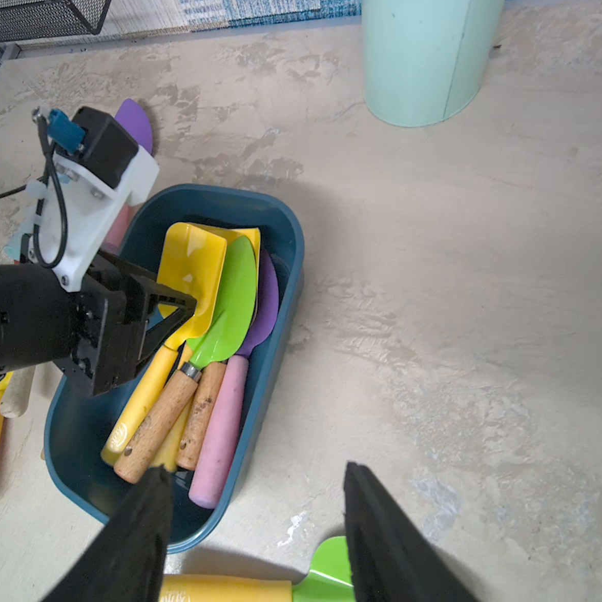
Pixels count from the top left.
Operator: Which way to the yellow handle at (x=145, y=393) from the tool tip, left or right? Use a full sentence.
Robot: For alignment with the yellow handle at (x=145, y=393), the direction of travel is left.
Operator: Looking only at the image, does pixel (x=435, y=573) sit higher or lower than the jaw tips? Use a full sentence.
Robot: Pixel (x=435, y=573) is lower in the image.
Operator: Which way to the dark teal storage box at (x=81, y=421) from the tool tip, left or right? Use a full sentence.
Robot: For alignment with the dark teal storage box at (x=81, y=421), the direction of travel is left.
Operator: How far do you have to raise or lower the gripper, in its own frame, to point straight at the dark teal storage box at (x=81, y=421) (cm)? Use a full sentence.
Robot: The gripper's vertical error to the dark teal storage box at (x=81, y=421), expressed in its own frame, is 13.3 centimetres down.
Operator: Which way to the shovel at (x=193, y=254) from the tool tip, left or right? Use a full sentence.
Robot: For alignment with the shovel at (x=193, y=254), the direction of travel is left.
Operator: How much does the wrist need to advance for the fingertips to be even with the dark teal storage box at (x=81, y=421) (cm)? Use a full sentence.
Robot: The axial distance from the jaws to the dark teal storage box at (x=81, y=421) is 15.1 centimetres.
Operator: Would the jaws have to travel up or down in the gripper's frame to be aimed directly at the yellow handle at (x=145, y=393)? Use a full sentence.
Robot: In the gripper's frame, the vertical direction toward the yellow handle at (x=145, y=393) is down.
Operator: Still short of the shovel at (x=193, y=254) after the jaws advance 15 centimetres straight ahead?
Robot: yes
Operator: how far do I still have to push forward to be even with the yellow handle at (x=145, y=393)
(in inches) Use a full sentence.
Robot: The yellow handle at (x=145, y=393) lies ahead of the gripper tips, along the gripper axis, by 6.4 inches.
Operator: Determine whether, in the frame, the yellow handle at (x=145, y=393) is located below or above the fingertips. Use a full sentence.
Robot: The yellow handle at (x=145, y=393) appears above the fingertips in the frame.
